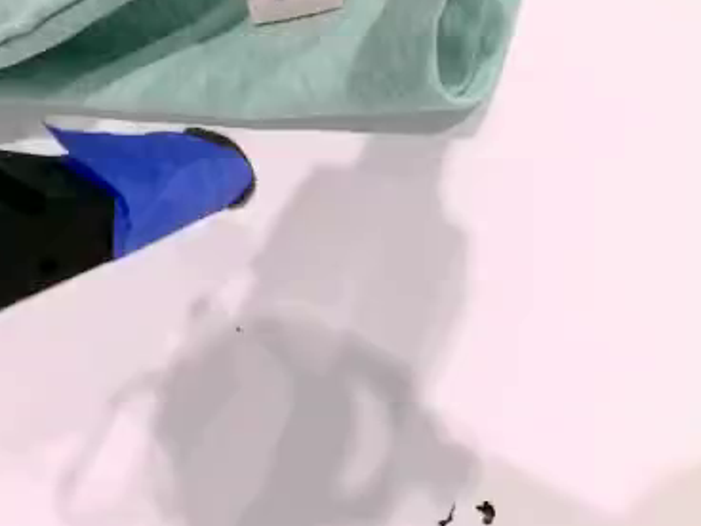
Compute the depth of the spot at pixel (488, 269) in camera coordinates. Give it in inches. 5.0 inches, roughly.
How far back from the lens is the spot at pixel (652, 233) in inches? 4.6 inches.
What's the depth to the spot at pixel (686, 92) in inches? Close to 4.5 inches.
